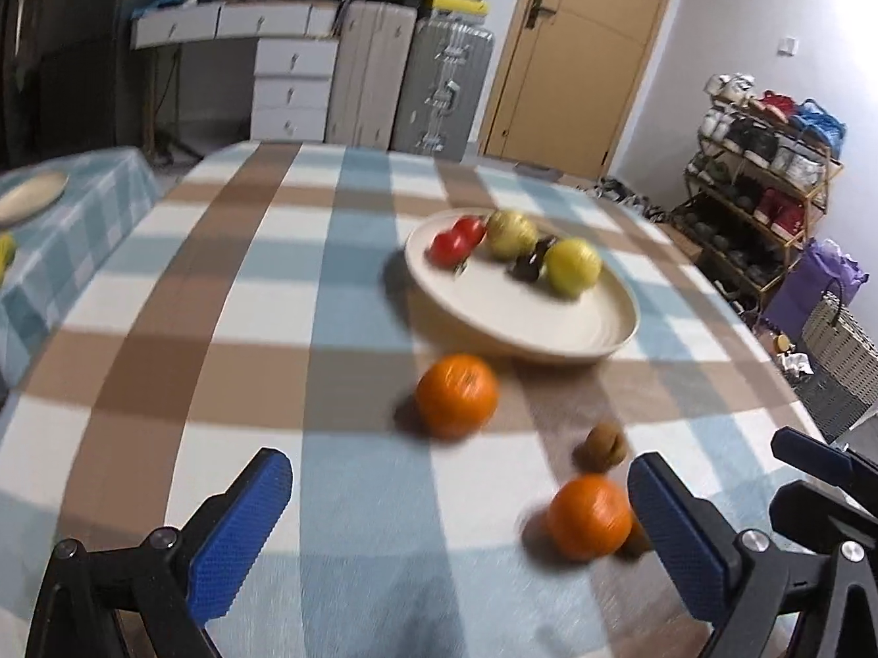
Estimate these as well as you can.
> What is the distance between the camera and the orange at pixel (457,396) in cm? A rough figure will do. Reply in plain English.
Somewhere near 23cm.
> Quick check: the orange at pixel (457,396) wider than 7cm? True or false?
false
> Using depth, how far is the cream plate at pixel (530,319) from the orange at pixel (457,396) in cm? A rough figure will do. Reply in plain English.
Roughly 15cm in a straight line.
